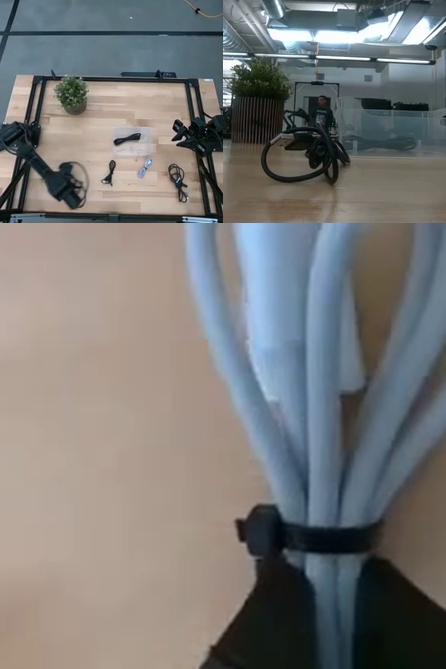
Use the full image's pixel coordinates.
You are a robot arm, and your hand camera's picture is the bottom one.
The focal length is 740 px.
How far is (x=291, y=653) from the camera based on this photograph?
0.073 m

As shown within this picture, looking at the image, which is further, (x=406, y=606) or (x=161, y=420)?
(x=161, y=420)

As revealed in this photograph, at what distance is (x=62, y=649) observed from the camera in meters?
0.137

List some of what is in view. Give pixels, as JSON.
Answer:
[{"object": "thin black tie", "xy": [300, 532]}, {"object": "pale grey looped USB-C cable", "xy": [348, 299]}]

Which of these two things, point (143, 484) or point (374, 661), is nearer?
point (374, 661)

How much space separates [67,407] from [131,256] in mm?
27

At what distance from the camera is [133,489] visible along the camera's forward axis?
12.7 cm

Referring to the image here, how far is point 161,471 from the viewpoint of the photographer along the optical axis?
125mm

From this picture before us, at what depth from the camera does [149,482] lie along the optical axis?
12.6 centimetres

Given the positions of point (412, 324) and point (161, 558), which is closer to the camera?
point (412, 324)

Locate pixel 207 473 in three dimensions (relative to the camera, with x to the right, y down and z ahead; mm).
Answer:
(-3, 5, 123)

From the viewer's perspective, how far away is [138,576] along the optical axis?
0.130 meters

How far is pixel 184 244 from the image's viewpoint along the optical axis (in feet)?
0.382

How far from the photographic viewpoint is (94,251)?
12.0 cm

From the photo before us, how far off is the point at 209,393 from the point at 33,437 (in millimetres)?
32

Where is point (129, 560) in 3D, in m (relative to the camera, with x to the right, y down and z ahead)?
(-0.016, 0.020, 0.130)
